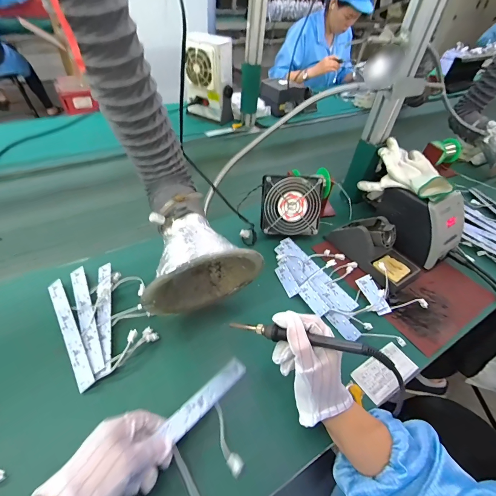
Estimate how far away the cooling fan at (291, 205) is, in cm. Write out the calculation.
Opposite edges: (261, 205), (322, 205)
Real size ≈ 12.7 cm
Size in pixels = 322 - 261 = 61 px
Focal length ≈ 290 px
Distance from the camera = focal length * real size / size in pixels = 290 * 12.7 / 61 = 60.4 cm
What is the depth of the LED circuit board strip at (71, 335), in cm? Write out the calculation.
Opposite edges: (55, 280), (87, 389)
Real size ≈ 16.9 cm
Size in pixels = sqrt((87 - 55)^2 + (389 - 280)^2) = 114 px
Distance from the camera = focal length * real size / size in pixels = 290 * 16.9 / 114 = 43.0 cm
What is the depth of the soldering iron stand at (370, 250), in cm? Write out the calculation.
Opposite edges: (347, 224), (414, 279)
Real size ≈ 17.2 cm
Size in pixels = sqrt((414 - 347)^2 + (279 - 224)^2) = 87 px
Distance from the camera = focal length * real size / size in pixels = 290 * 17.2 / 87 = 57.3 cm
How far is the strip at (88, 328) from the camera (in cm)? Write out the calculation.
Opposite edges: (75, 269), (98, 374)
Real size ≈ 16.7 cm
Size in pixels = sqrt((98 - 75)^2 + (374 - 269)^2) = 107 px
Distance from the camera = focal length * real size / size in pixels = 290 * 16.7 / 107 = 45.3 cm
